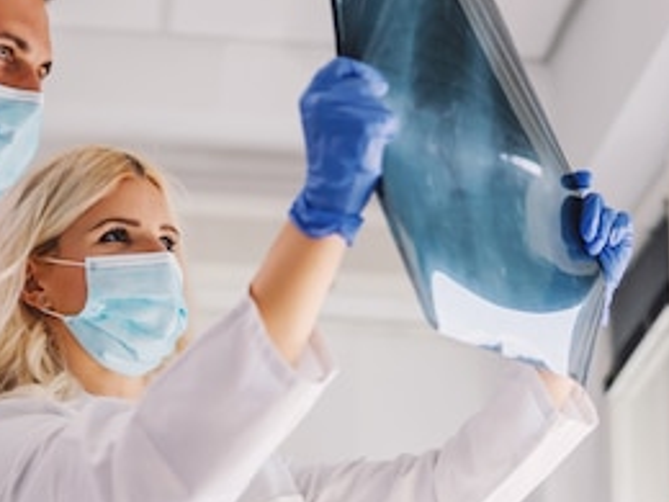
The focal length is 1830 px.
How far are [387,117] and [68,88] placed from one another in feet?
10.5

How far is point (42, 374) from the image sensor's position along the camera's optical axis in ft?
6.32

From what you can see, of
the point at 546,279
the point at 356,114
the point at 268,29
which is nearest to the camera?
the point at 356,114

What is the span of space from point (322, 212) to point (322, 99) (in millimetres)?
86

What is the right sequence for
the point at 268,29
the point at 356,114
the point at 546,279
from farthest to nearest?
1. the point at 268,29
2. the point at 546,279
3. the point at 356,114

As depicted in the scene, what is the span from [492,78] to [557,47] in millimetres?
3022

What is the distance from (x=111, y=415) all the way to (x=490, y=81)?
1.48 feet

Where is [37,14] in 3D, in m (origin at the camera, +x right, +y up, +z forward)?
(-0.31, 0.25, 1.93)

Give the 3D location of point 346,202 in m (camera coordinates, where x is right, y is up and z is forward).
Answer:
(0.01, 0.04, 1.40)

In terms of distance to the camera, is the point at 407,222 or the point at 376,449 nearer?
the point at 407,222

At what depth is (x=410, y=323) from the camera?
4771 mm

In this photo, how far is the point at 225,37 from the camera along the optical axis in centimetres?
458

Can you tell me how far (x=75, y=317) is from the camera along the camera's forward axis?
1.95 meters

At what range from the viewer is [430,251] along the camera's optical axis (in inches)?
59.4

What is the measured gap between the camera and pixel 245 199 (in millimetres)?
4734

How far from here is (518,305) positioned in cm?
161

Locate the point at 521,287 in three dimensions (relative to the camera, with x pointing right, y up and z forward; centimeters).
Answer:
(16, -3, 161)

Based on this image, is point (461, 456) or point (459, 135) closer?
point (459, 135)

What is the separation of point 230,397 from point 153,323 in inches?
21.8

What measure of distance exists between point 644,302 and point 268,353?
3.24 metres

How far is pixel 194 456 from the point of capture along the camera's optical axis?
142cm

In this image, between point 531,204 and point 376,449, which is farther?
point 376,449

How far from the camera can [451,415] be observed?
184 inches
